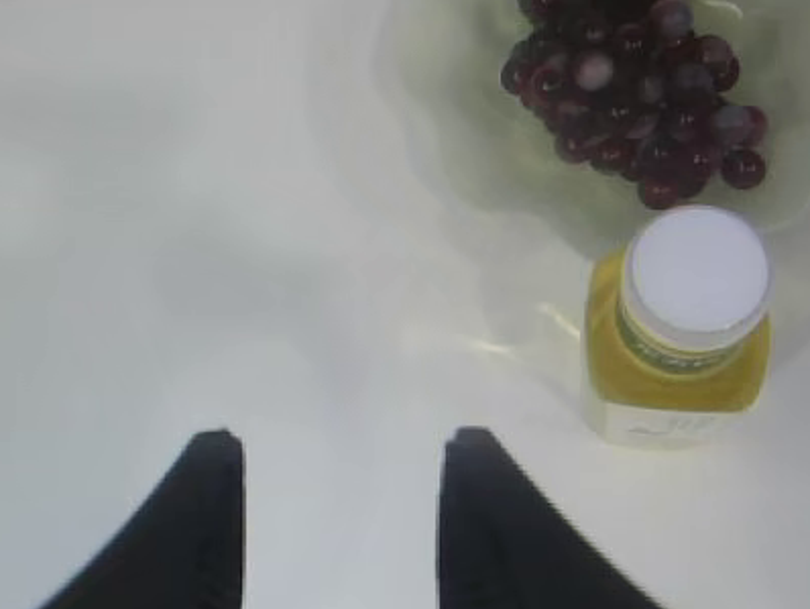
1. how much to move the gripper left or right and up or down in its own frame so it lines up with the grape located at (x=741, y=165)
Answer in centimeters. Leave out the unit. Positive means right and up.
(+18.4, -6.0)
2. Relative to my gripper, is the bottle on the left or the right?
right
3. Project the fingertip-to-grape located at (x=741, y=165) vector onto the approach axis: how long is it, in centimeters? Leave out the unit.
33.1
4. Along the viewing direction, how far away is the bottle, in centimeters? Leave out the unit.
28.7
